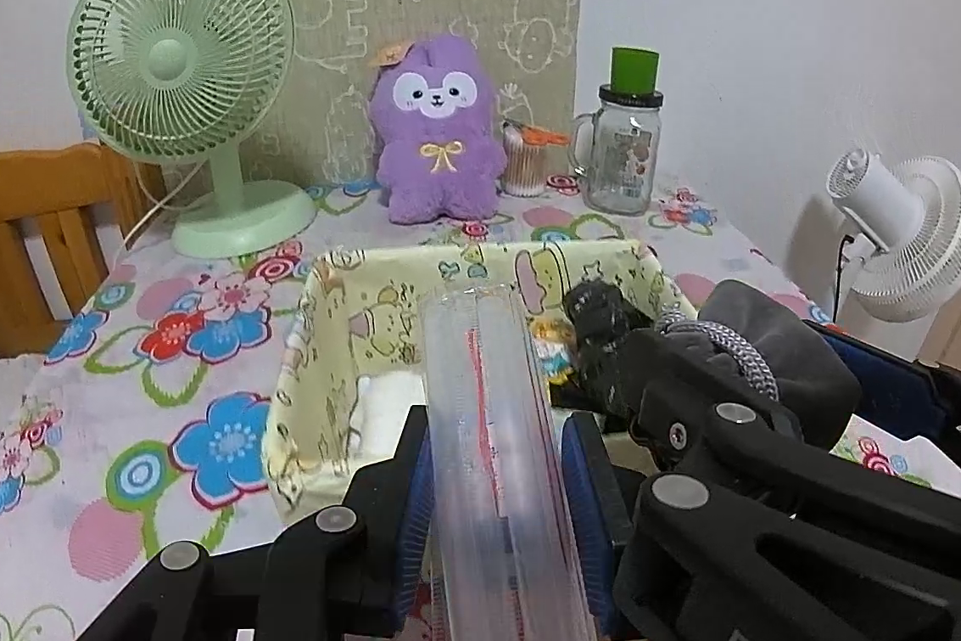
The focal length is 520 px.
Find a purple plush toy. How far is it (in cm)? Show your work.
Pixel: (432, 105)
Endpoints: (380, 137), (492, 123)
Apparent span = √((492 - 380)² + (137 - 123)²) = 113 px
True span ≈ 12.3 cm
Depth = focal length × true span / apparent span = 520 × 12.3 / 113 = 56.6 cm
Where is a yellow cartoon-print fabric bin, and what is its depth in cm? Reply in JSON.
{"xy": [356, 323], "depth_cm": 30.4}
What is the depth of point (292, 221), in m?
0.528
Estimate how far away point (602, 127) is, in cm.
54.9
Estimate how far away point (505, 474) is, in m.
0.099
